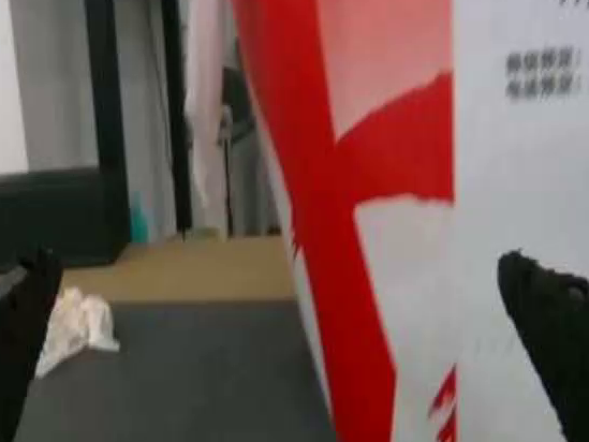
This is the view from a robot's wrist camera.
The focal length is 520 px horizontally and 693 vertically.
(1) please estimate depth for the takeout bag at x=533, y=150
A rough figure will do.
Solution: ~173 mm.
(2) What's nearer the camera in this picture, point x=500, y=386 or point x=88, y=385?
Solution: Point x=500, y=386.
(3) Point x=447, y=385 and the takeout bag at x=533, y=150: distance? A rough figure will do.
Solution: ~63 mm.
(4) Identify whichever of point x=401, y=398 and point x=131, y=248 lies farther from the camera.
Solution: Point x=131, y=248.
(5) Please give distance of point x=526, y=389 from point x=401, y=398. A rough figure will do.
Solution: ~40 mm.
(6) Distance of point x=447, y=385 from the lens? A rough figure will do.
Solution: ~181 mm.
(7) Tell me the distance between point x=88, y=385 and point x=131, y=248. A rough figure will do.
Solution: ~369 mm.
(8) Please tell me the depth of point x=466, y=382 as seen from the camera. A rough figure will do.
Solution: ~179 mm.
